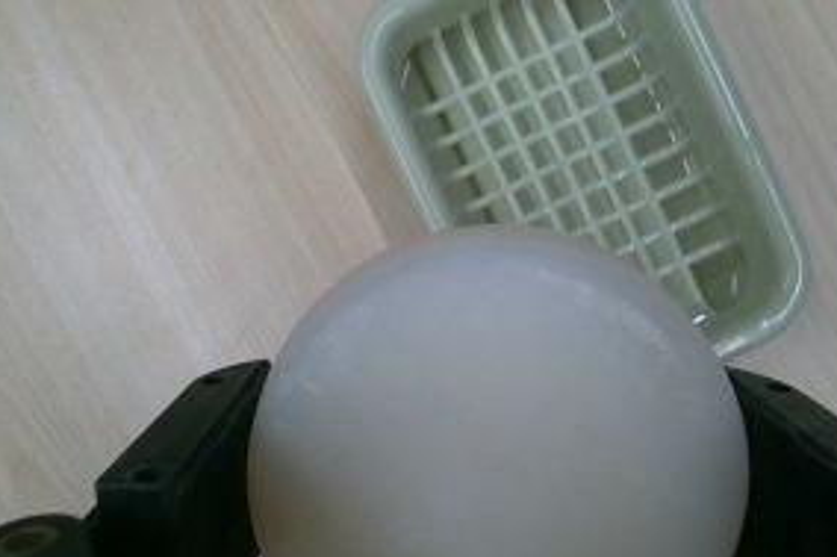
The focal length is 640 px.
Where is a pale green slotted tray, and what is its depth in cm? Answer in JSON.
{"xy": [561, 116], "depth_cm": 18.2}
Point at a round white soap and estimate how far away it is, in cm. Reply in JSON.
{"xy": [496, 461], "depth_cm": 7.5}
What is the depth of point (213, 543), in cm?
7.4
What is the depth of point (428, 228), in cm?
16.6
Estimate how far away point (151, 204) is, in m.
0.20
